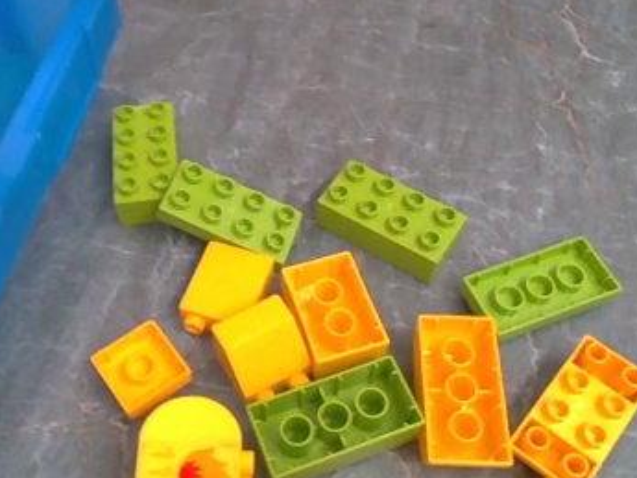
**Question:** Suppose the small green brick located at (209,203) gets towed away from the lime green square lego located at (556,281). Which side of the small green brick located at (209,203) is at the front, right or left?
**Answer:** Left.

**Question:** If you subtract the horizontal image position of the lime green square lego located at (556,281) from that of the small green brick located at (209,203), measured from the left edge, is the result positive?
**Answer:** No.

